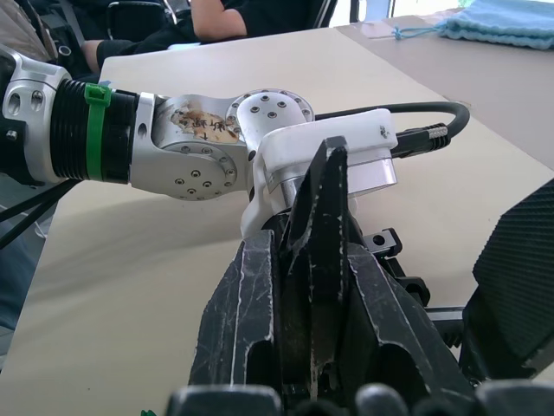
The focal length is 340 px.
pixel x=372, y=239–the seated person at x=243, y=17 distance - 0.980 metres
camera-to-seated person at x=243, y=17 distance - 0.970 metres
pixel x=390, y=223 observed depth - 0.239 metres
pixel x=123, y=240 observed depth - 0.240 metres
